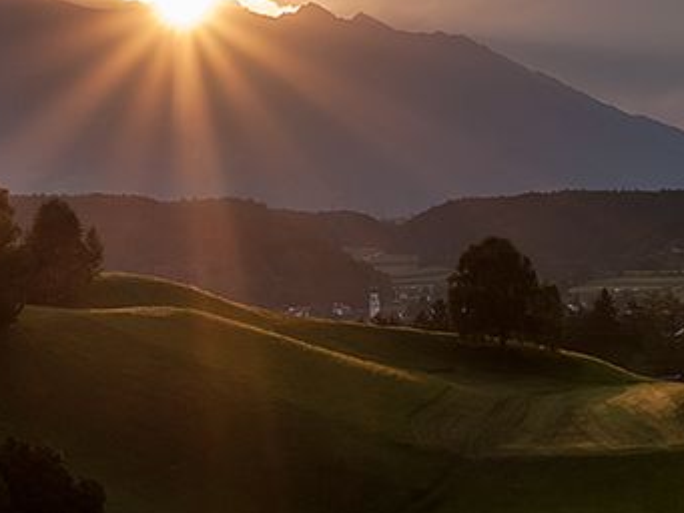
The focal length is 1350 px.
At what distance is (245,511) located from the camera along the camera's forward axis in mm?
75187

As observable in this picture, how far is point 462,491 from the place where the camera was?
77.8 metres

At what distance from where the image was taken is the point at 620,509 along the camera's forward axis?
72.0 m

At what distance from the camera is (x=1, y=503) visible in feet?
186

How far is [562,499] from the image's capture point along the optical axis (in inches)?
2941

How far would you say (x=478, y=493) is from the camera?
253 ft

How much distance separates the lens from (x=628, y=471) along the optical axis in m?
78.0

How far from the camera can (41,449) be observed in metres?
62.2
